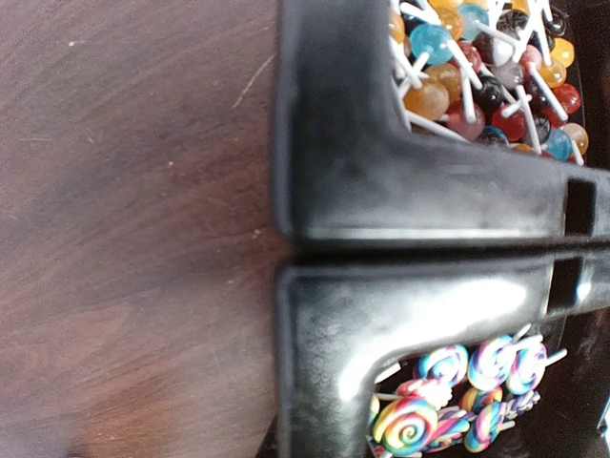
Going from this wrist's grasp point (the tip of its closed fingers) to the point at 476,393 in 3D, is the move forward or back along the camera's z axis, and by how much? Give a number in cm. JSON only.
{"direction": "forward", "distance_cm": 2.8}

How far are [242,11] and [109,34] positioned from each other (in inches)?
2.66

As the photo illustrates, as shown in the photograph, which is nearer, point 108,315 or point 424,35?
point 424,35

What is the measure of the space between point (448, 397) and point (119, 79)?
203 mm

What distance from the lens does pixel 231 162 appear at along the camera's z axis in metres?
0.133

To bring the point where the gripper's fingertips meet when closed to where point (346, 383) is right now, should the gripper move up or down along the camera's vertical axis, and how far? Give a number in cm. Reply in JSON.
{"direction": "up", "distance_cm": 3.3}

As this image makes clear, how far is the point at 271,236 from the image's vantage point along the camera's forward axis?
0.141 meters

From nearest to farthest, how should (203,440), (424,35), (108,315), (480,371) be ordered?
1. (424,35)
2. (480,371)
3. (108,315)
4. (203,440)

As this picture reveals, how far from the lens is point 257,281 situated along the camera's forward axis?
14.5cm

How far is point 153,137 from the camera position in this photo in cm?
12.7

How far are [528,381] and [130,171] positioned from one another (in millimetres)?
211

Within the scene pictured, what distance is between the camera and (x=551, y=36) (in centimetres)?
9.9

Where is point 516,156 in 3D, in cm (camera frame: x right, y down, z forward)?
(3.0, -1.2, 4.0)

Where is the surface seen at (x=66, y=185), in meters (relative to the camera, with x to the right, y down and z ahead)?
(-0.121, -0.026, 0.124)

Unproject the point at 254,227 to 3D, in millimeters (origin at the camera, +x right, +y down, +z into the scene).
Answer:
(-26, -5, 140)

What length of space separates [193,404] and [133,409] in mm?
40

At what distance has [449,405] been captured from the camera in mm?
124

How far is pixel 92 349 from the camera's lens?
14.1 centimetres

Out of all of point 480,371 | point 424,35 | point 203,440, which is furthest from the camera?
point 203,440

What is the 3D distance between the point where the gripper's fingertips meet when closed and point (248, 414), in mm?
88

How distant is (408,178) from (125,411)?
200mm

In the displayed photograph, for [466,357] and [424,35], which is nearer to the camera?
[424,35]

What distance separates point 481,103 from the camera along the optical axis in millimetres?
101

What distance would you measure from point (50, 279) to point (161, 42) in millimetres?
133

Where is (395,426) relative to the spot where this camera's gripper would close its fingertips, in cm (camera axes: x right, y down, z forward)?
(2.9, 1.6, 1.0)

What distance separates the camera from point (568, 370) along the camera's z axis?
0.128 m
